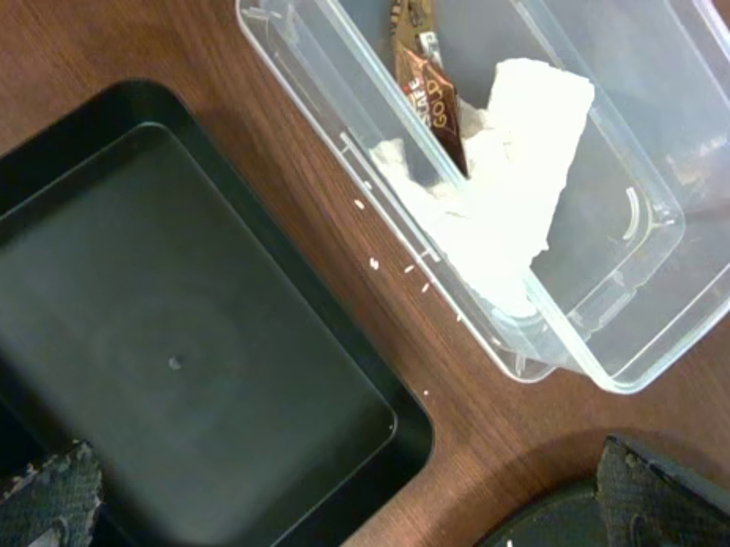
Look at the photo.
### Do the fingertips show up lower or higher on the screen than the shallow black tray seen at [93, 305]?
lower

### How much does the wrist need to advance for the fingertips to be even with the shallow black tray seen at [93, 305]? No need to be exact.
approximately 0.19 m

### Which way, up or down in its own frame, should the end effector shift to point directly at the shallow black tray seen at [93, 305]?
down

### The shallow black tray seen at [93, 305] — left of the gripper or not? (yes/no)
yes

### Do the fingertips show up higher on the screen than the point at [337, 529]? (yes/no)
yes

